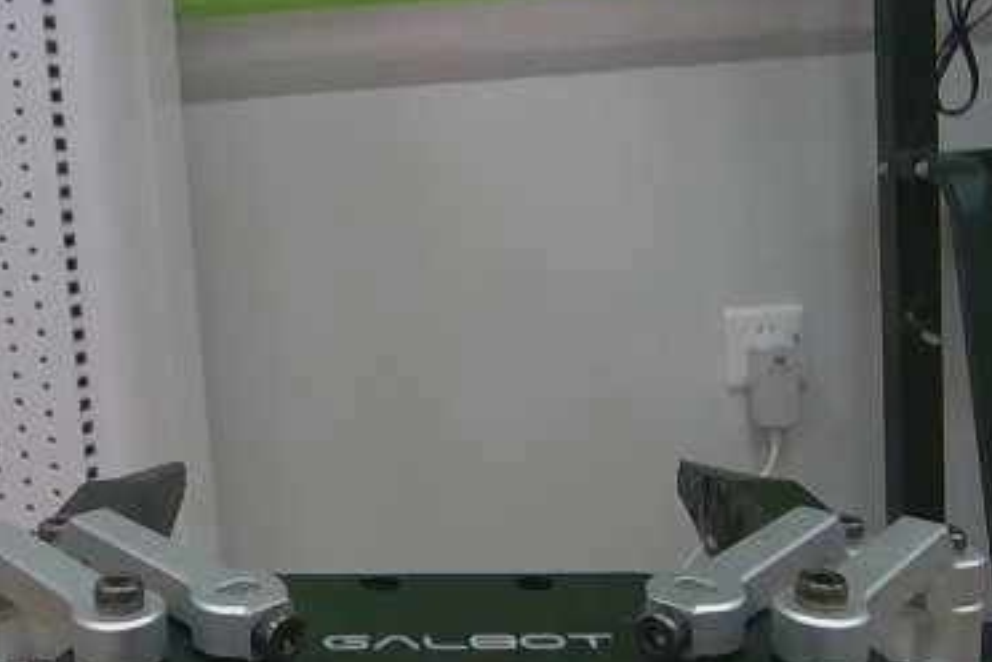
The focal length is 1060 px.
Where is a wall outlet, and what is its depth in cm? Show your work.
Location: (753, 326)
Edge pixels: (724, 347), (801, 347)
Size in the image = 801 − 724 = 77 px
True size ≈ 7.7 cm
Distance from the camera = focal length × true size / size in the image = 1060 × 7.7 / 77 = 106.0 cm
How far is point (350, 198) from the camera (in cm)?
107.0
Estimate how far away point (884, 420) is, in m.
1.097
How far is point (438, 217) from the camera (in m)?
1.073
